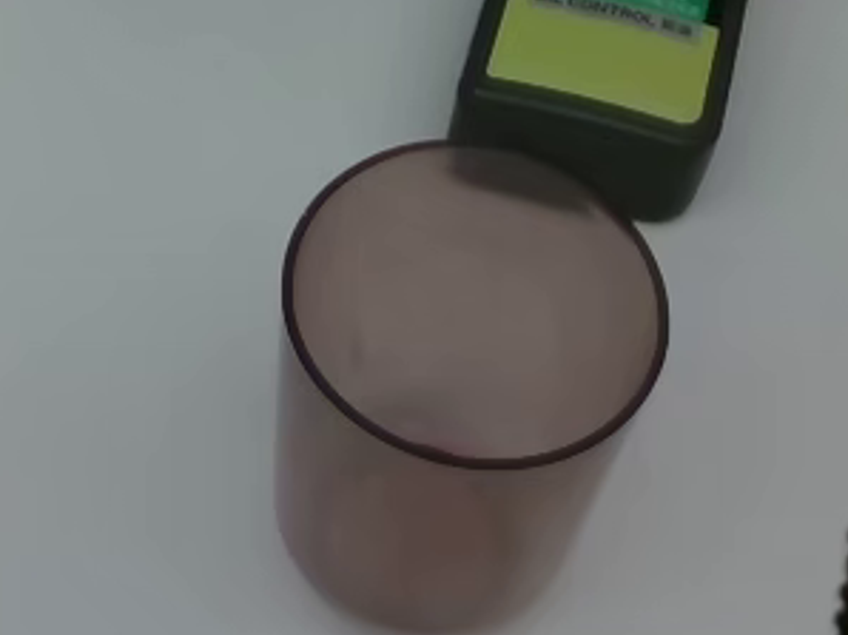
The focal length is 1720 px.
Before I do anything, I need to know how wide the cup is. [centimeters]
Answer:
6.4 centimeters
